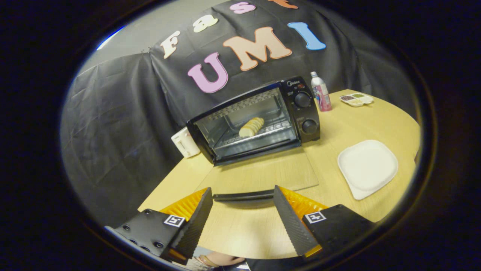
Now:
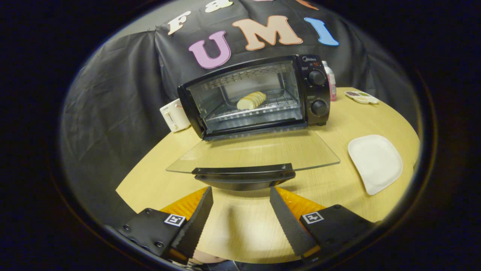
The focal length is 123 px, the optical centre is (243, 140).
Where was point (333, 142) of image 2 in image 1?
[325, 155]
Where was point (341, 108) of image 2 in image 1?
[335, 117]
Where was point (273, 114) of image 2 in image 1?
[272, 135]
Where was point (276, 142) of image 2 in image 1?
[275, 161]
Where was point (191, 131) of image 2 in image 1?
[202, 156]
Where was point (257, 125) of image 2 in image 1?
[259, 149]
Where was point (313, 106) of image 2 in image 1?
[304, 126]
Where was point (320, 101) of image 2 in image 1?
[309, 121]
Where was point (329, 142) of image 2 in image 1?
[322, 156]
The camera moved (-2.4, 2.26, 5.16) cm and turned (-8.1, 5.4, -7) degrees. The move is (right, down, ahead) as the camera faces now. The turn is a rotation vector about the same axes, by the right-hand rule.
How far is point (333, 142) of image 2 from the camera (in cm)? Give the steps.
Same point in image 1: (325, 155)
Lens distortion: too large to triangulate
Depth ≈ 21.6 cm
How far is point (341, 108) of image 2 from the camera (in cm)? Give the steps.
Same point in image 1: (335, 117)
Lens distortion: too large to triangulate
Depth ≈ 33.7 cm
